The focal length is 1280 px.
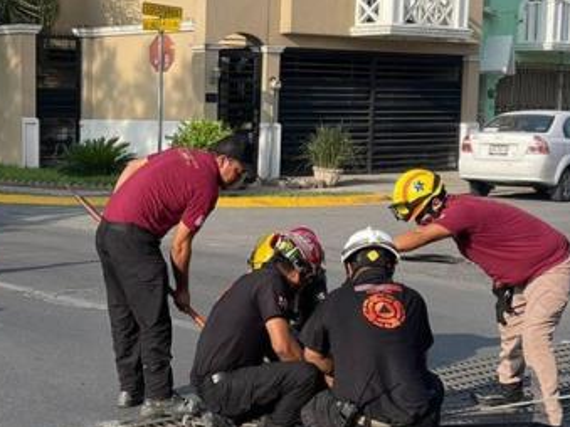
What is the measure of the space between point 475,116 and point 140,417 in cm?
2234

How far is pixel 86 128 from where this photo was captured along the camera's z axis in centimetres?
2422

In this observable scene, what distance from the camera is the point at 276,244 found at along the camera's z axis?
19.4 ft

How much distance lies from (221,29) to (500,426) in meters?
16.9

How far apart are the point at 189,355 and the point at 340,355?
9.52 feet

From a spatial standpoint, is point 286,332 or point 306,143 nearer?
point 286,332

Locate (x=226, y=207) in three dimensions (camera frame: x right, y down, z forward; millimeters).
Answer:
(-881, -88, 19149)

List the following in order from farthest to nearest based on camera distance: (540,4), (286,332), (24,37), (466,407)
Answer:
(540,4) > (24,37) > (466,407) > (286,332)

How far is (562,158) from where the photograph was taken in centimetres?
2111

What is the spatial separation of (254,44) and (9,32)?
4.54m

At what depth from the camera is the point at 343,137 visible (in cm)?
2348

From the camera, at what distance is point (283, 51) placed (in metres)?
24.1

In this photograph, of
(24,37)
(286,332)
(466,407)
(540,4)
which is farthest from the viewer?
(540,4)

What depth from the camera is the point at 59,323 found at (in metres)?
9.02

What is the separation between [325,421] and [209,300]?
5081 millimetres

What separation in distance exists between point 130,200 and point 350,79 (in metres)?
19.3

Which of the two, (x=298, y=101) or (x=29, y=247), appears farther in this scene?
(x=298, y=101)

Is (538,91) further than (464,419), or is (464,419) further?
(538,91)

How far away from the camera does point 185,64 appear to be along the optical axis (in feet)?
75.1

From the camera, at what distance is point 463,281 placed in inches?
476

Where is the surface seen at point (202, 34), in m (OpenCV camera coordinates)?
(-1.45, -3.12, 22.52)

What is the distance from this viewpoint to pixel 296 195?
2103 cm

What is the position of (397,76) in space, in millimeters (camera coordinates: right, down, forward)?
(2224, -2752, 26563)
